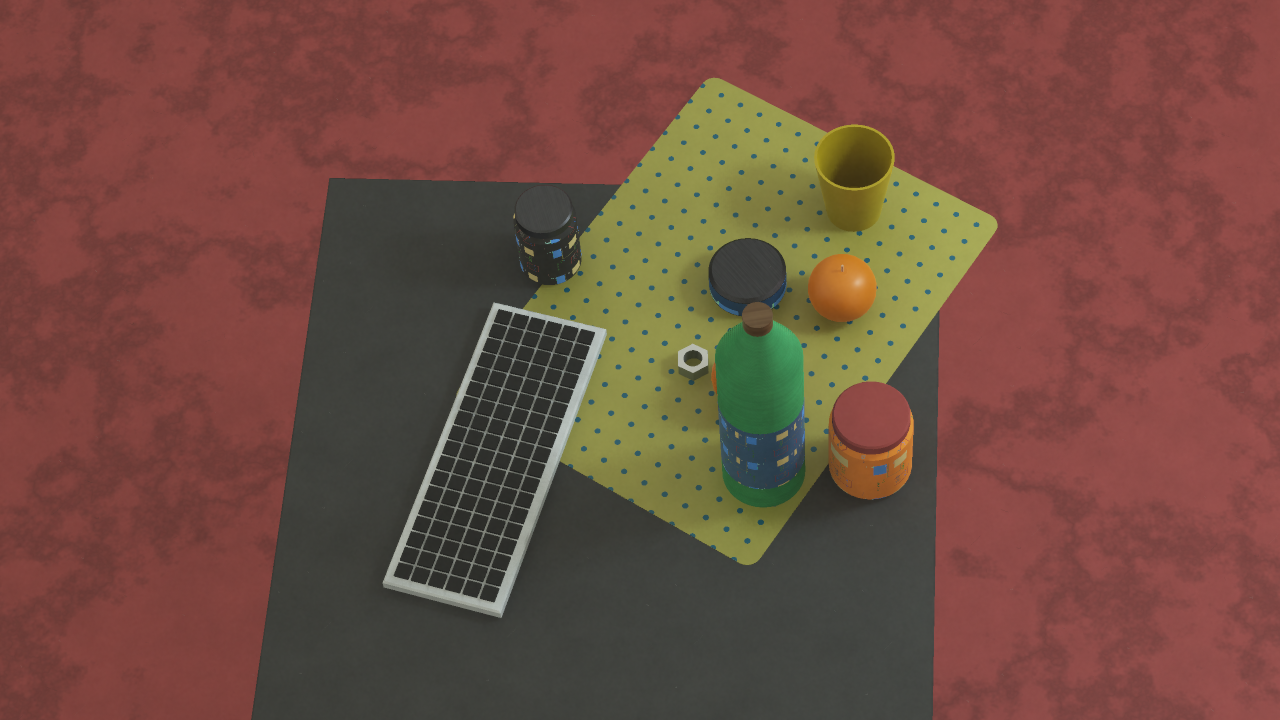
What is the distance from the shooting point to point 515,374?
3232mm

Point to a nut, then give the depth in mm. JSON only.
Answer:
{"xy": [691, 354], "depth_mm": 3240}

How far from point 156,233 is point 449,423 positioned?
1366 millimetres

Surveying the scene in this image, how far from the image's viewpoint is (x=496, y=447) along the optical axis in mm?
3184

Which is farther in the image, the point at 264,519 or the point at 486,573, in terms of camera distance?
the point at 264,519

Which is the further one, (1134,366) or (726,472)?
(1134,366)

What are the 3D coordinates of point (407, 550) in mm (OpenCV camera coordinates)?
(-243, 199, 3125)

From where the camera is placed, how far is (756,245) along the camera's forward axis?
3.277 metres

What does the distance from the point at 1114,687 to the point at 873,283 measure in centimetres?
99.0

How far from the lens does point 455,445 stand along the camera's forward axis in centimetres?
318.7

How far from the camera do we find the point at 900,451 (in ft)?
10.082

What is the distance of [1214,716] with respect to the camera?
395.0cm

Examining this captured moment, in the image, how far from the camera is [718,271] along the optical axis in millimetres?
3262

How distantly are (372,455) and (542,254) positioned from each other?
0.285 meters

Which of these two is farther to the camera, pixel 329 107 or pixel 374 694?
pixel 329 107

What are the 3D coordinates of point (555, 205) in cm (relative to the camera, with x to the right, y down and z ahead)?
(-9.1, -16.7, 323.1)

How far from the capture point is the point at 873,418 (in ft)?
10.075

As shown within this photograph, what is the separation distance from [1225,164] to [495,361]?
1571 millimetres
